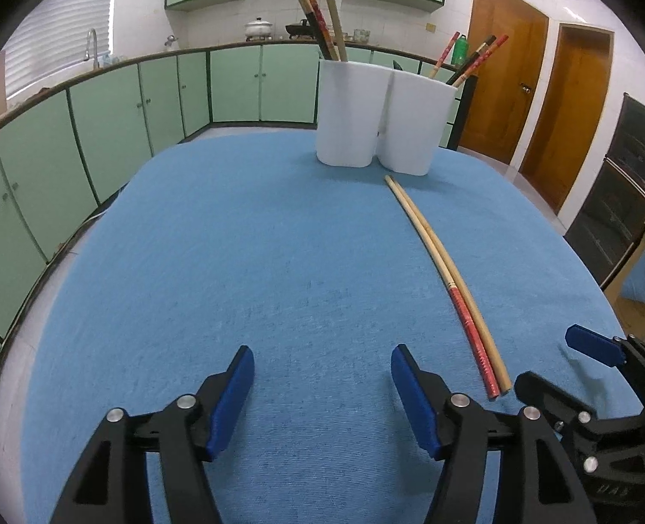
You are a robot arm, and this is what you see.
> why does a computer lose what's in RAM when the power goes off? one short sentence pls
Ordinary RAM is volatile, so it needs constant power to hold its data.
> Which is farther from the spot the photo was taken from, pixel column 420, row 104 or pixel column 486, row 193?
pixel column 486, row 193
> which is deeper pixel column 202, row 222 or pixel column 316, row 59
pixel column 316, row 59
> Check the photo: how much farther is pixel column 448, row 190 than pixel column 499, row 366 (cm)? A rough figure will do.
16
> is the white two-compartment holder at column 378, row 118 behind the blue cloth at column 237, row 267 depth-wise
yes
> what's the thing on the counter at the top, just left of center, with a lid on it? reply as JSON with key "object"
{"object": "cooking pot"}
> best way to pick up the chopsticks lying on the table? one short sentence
Close the gripper gently across their narrow width near the middle so they stay balanced.
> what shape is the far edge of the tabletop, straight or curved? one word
Curved
